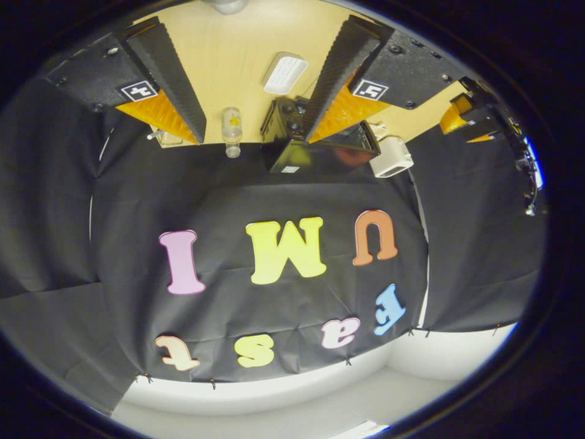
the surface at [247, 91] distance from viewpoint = 16.6 in
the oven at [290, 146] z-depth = 18.3 in
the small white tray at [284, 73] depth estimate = 13.3 in
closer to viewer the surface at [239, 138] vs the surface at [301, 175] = The surface at [239, 138]
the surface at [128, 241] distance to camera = 23.3 in
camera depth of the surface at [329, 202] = 36.7 in
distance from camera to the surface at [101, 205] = 21.6 in
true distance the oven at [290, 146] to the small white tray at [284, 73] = 8.6 in
